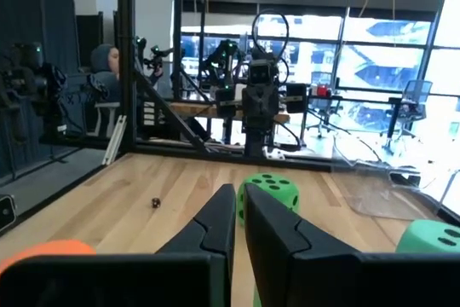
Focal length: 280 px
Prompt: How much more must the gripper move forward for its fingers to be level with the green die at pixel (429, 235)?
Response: The green die at pixel (429, 235): 170 millimeters.

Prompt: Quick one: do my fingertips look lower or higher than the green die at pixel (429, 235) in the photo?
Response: The fingertips are higher in the photo.

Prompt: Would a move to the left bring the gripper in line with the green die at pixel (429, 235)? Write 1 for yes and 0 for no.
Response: 0

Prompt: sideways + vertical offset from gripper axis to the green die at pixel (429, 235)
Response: Move the gripper 237 millimeters to the right and 149 millimeters down.

